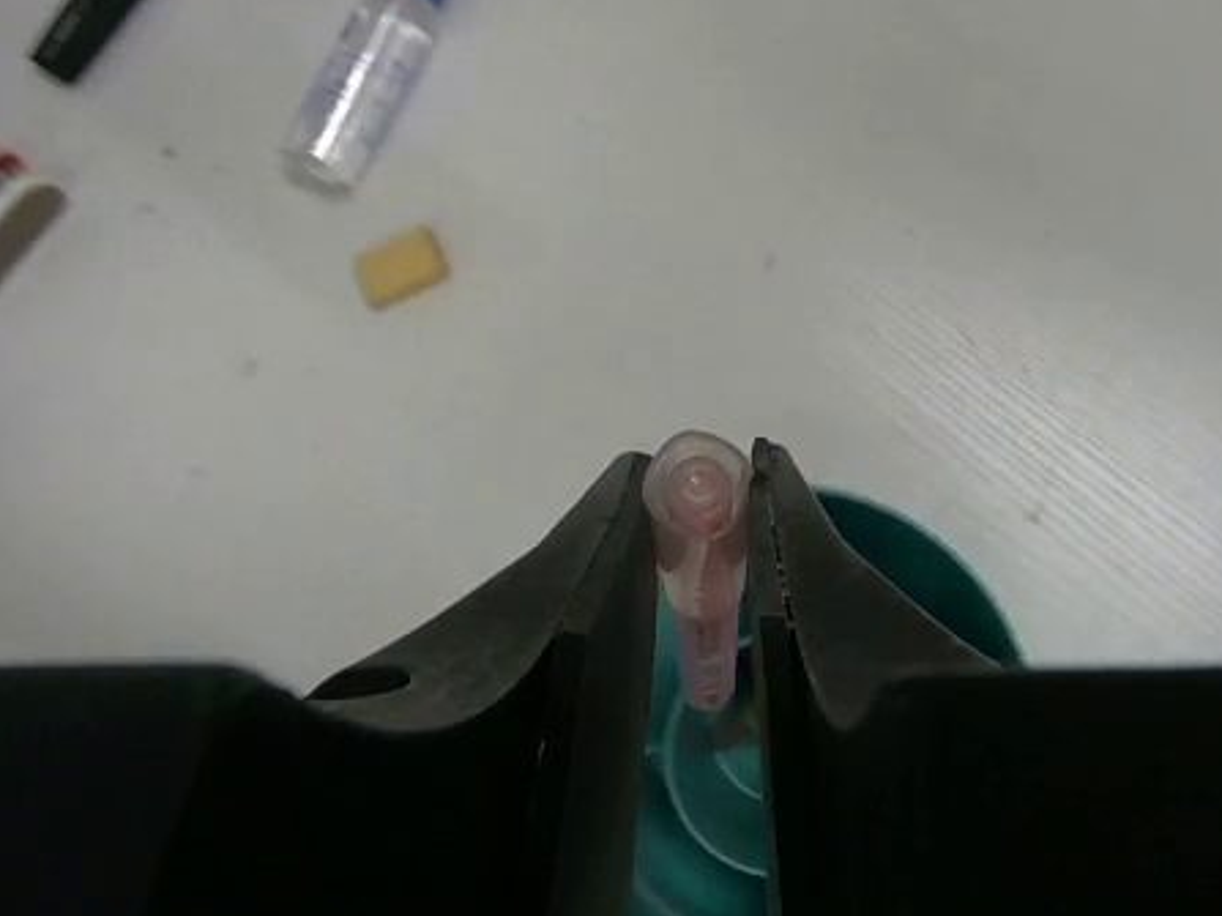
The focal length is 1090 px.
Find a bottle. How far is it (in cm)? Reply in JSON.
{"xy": [384, 47], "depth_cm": 45.2}
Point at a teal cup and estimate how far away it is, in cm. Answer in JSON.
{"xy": [698, 909], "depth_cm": 34.5}
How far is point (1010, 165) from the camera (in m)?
0.45
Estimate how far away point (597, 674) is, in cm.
8.3
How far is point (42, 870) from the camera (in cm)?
3.0
